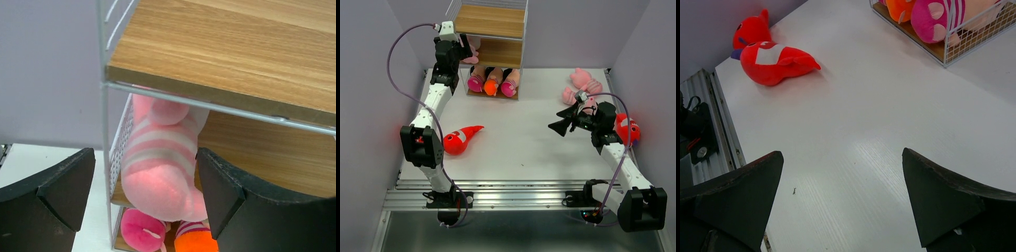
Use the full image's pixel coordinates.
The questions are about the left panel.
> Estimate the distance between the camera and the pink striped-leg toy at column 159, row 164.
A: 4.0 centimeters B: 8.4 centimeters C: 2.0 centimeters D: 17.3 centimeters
D
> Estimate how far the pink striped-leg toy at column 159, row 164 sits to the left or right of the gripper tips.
Right 0.9 centimeters
